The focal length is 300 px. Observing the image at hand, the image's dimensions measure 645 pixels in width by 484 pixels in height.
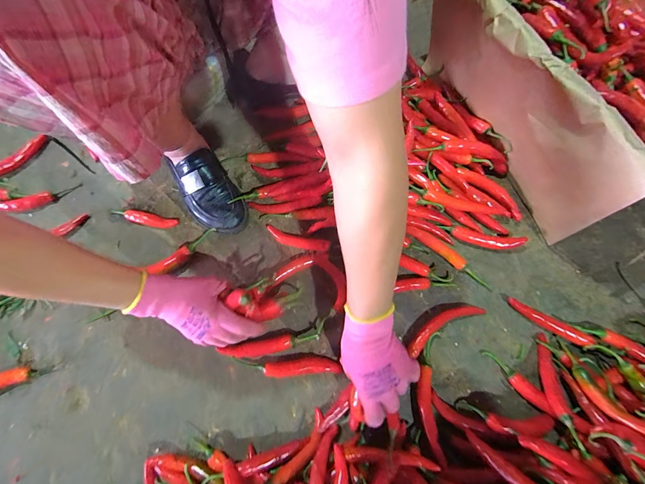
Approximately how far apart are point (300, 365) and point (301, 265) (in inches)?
6.16

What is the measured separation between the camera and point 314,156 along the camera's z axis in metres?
0.57

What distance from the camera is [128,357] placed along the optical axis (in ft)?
1.59

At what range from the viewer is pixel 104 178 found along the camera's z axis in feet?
1.89

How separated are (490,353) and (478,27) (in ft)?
1.67

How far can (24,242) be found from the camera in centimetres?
30.3

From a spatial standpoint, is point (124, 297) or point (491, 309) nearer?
point (124, 297)

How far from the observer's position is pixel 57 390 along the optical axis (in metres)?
0.47

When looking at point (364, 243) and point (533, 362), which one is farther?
point (533, 362)

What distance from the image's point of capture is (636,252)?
532 millimetres

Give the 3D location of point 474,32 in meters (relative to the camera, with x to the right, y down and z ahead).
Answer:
(0.243, -0.334, 0.483)

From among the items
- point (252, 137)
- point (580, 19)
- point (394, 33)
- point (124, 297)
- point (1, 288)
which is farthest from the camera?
point (252, 137)

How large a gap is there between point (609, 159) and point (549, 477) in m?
0.40

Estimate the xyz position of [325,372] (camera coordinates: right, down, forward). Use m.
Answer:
(0.005, 0.202, 0.470)

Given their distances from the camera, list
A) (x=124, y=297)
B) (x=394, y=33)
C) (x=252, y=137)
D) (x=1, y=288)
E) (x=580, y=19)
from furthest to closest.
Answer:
(x=252, y=137)
(x=580, y=19)
(x=124, y=297)
(x=1, y=288)
(x=394, y=33)

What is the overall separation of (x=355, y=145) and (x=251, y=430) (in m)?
0.44

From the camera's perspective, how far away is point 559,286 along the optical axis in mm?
520

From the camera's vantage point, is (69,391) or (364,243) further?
(69,391)

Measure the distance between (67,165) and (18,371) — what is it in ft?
1.22

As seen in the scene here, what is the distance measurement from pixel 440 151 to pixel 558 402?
16.58 inches

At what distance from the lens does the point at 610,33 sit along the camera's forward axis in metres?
0.42

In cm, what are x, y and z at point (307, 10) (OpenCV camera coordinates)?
(-0.9, -13.4, 17.5)

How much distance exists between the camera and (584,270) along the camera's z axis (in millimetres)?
527
